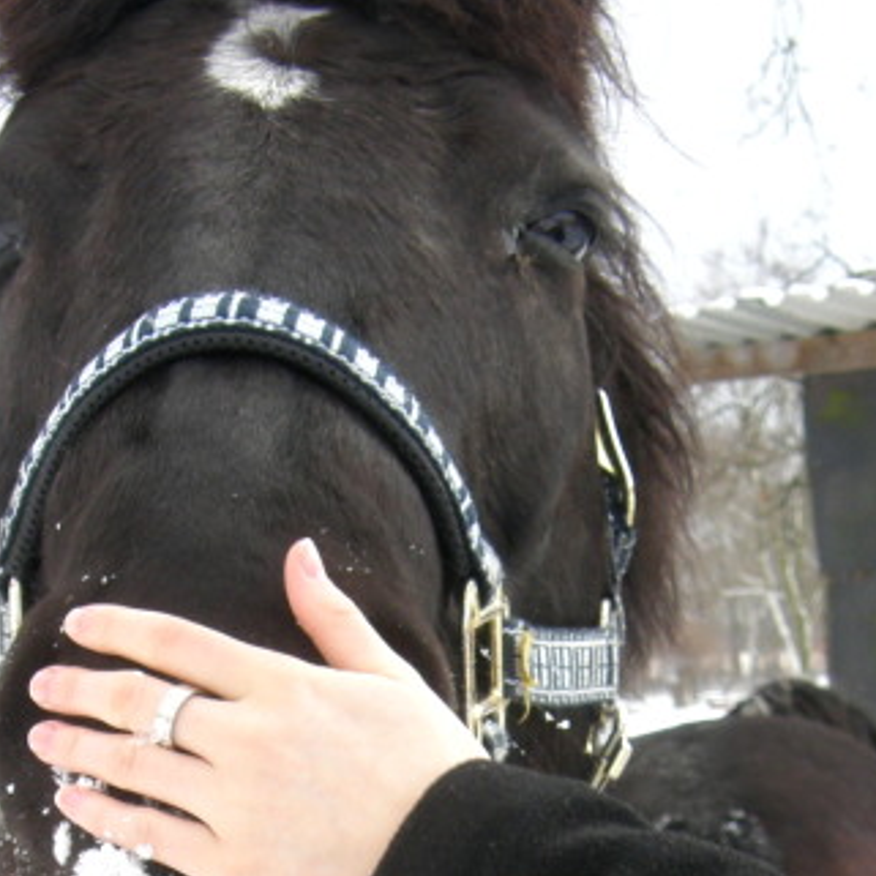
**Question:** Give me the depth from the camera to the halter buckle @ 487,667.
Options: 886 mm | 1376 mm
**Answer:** 886 mm

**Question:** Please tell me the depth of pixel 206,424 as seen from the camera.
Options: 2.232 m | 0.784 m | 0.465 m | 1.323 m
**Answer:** 0.784 m

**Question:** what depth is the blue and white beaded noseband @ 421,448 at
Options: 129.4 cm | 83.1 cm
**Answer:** 83.1 cm

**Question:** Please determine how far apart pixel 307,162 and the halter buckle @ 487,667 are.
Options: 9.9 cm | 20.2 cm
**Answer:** 20.2 cm

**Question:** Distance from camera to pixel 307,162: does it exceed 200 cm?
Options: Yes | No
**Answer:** No

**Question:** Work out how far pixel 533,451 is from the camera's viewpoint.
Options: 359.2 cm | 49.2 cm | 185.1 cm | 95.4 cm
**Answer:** 95.4 cm

